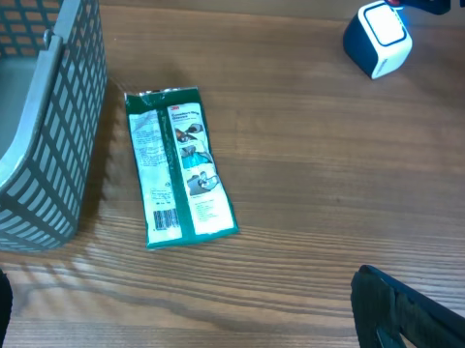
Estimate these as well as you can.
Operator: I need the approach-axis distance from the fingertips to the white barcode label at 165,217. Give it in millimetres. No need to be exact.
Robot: 325
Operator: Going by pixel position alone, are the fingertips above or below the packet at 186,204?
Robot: below
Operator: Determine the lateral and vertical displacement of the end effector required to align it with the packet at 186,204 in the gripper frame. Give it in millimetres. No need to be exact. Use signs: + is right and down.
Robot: (-4, 181)
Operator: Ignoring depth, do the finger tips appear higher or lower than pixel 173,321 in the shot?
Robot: higher
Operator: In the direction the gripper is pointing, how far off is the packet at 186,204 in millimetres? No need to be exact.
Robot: 343
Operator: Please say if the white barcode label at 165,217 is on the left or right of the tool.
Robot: left
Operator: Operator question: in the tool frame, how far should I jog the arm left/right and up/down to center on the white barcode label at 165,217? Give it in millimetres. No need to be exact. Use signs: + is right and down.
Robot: (-35, 193)
